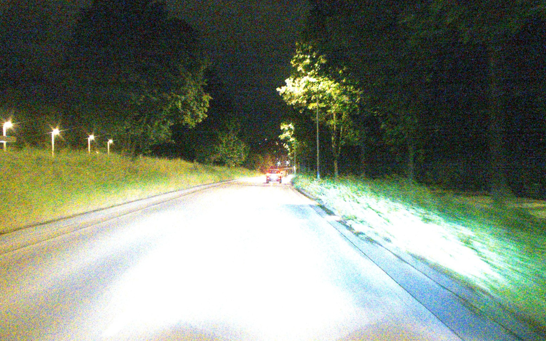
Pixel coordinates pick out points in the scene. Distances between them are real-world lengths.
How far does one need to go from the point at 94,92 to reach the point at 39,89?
2853 centimetres

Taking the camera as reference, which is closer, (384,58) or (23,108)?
(384,58)

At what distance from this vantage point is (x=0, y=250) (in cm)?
844

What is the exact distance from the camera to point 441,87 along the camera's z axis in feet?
69.6

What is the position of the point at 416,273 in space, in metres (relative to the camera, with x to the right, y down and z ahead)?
(2.16, 1.47, 7.14)

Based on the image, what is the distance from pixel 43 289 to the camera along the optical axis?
233 inches

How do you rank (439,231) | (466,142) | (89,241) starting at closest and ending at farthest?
(439,231) < (89,241) < (466,142)

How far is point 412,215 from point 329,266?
2.38 metres

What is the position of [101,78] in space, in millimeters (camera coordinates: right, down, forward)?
(-9188, -4696, 25574)

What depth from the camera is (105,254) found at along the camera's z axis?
26.9 ft

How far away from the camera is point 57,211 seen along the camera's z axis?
1203 cm

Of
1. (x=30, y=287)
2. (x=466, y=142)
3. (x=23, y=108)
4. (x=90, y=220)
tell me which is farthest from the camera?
(x=23, y=108)

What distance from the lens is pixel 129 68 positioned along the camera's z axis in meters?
25.3

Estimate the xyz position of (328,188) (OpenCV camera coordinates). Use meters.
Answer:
(2.39, 0.74, 20.48)

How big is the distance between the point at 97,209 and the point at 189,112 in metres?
16.5

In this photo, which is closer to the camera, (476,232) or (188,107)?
(476,232)

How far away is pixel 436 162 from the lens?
31.6 m

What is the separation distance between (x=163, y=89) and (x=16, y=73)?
32.1 m

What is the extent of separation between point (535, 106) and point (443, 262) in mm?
15042

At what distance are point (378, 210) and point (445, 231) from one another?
14.5ft

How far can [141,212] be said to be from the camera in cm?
1590

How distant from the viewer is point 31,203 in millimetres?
11107

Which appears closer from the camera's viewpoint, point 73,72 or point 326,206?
point 326,206
